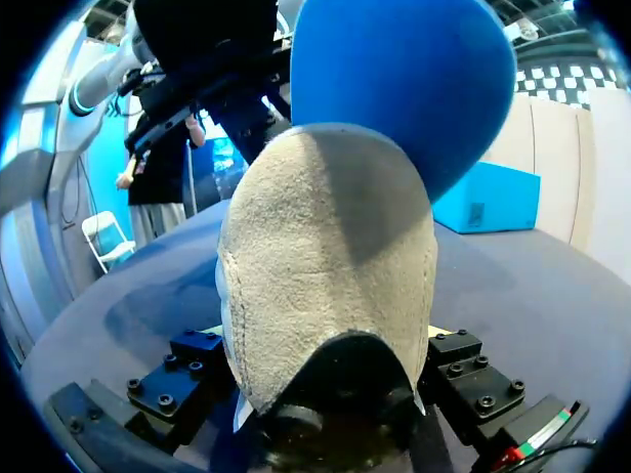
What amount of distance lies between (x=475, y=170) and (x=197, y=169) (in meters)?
2.058

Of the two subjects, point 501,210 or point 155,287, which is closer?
point 155,287

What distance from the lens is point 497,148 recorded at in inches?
57.78

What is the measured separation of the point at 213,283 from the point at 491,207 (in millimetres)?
485

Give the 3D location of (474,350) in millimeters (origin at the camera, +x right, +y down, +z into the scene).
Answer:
(65, 47, 62)

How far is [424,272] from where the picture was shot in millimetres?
61

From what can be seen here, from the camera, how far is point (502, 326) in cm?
12.0

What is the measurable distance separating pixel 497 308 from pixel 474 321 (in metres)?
0.038

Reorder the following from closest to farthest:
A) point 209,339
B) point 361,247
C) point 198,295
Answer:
1. point 361,247
2. point 209,339
3. point 198,295

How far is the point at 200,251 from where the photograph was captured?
0.329 metres

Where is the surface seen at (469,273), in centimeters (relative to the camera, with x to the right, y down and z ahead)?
(18.5, 4.4, 20.9)

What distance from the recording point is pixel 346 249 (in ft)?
0.184

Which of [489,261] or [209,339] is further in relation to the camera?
[489,261]

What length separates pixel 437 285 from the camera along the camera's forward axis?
0.198 metres

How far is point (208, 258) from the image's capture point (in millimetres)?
298

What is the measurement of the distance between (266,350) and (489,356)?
0.154 meters

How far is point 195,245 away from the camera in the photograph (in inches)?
14.06

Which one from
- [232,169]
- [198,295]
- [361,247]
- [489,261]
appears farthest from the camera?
[232,169]

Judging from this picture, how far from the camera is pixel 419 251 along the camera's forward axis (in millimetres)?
61

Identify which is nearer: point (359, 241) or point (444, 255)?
point (359, 241)

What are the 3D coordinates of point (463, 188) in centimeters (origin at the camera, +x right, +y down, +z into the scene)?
(26.4, -8.8, 31.4)

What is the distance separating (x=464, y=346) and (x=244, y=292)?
0.084 metres

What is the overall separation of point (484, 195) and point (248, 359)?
0.437m
